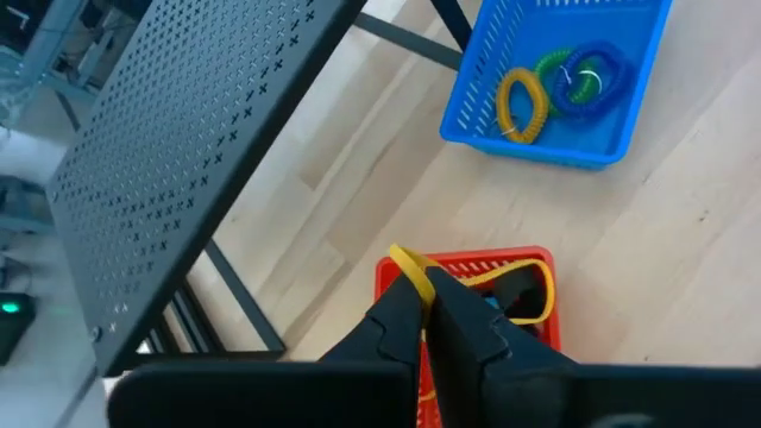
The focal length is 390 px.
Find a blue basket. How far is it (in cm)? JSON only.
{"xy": [524, 29], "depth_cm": 31.1}
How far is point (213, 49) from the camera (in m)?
0.261
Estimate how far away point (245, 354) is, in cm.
32.5
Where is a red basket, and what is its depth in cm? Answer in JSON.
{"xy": [469, 263], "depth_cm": 24.1}
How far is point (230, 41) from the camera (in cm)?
25.2
